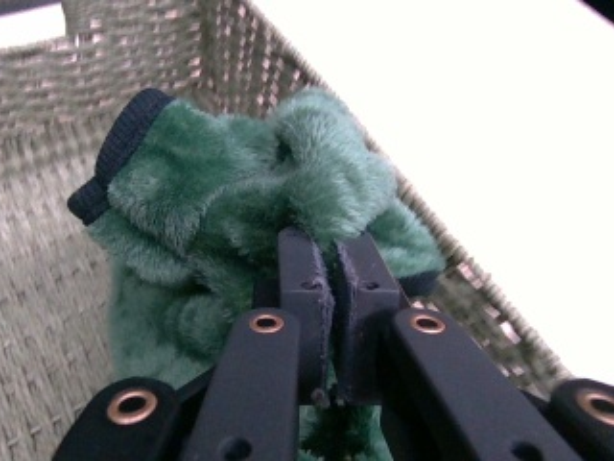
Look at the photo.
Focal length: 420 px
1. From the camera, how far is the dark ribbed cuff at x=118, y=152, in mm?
144mm.
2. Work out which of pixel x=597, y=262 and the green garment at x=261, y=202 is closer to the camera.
The green garment at x=261, y=202.
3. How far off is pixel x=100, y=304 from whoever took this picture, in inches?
9.4in.
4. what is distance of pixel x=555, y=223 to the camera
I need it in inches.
14.2in.
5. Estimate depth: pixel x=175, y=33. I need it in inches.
11.2in.
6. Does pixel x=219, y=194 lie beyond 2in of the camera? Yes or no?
Yes.
